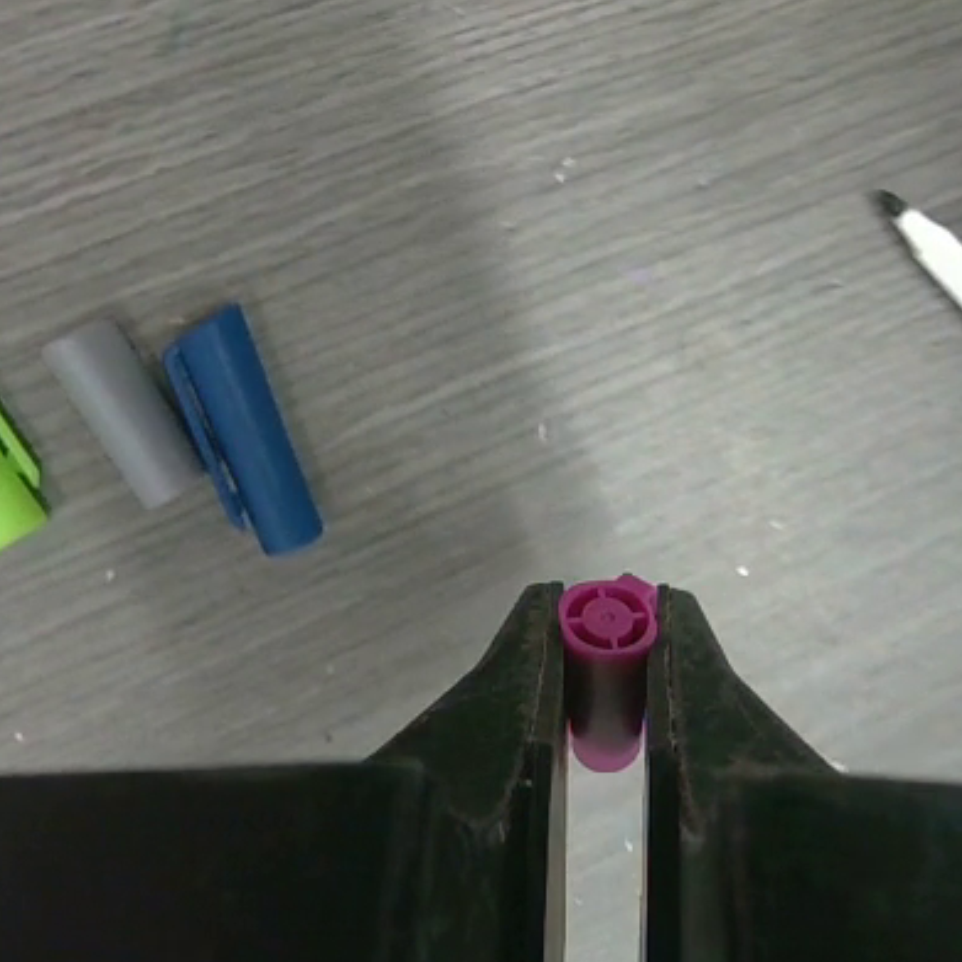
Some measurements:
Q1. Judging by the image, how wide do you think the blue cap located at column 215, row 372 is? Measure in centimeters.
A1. 1.4 cm

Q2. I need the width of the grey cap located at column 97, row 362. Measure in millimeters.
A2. 12 mm

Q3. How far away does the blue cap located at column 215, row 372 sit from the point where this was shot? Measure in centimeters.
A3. 15.6 cm

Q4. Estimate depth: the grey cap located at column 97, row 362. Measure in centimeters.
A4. 15.1 cm

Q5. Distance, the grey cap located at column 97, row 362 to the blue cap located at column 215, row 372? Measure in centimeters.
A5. 1.8 cm

